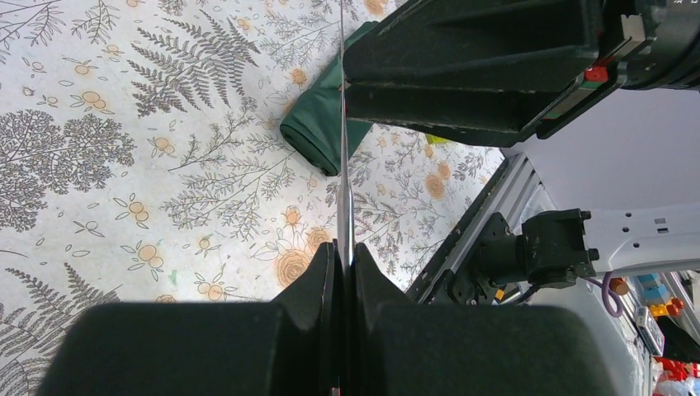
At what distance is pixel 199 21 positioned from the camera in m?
0.359

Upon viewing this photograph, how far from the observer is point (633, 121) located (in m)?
0.602

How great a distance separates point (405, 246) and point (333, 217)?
0.359 ft

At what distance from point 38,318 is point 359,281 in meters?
0.243

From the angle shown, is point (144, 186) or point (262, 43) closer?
point (144, 186)

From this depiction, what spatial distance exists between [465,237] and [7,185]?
49.5 centimetres

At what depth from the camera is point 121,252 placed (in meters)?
0.261

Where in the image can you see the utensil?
(343, 198)

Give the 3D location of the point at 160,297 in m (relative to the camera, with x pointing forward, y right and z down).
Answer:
(0.268, -0.145, 0.073)

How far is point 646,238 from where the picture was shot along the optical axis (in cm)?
36.6

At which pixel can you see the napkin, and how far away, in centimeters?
(315, 132), 37.8 centimeters

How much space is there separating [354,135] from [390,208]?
101mm

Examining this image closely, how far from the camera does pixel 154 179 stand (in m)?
0.290

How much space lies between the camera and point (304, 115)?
37.8 cm

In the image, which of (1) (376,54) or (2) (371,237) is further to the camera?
(2) (371,237)

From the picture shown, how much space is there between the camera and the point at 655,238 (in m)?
0.362

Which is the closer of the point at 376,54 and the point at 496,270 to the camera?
the point at 376,54

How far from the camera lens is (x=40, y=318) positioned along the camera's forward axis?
22.4 cm

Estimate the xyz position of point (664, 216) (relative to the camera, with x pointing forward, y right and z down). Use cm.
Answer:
(36.5, 32.6, 1.5)
